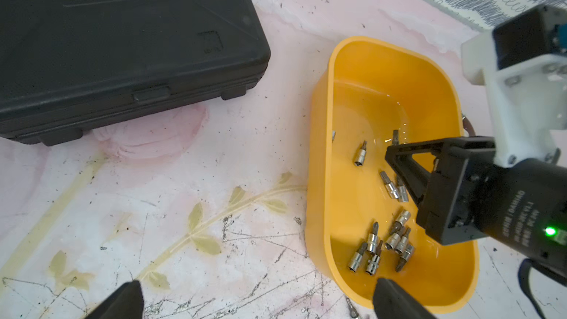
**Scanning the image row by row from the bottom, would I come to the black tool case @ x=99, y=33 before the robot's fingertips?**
no

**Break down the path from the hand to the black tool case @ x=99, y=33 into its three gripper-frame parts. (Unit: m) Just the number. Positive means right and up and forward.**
-0.122, 0.080, 0.148

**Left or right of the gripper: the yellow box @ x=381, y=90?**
right

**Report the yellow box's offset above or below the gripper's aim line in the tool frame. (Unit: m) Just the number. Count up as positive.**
0.013

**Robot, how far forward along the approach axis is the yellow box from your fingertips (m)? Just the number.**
0.264

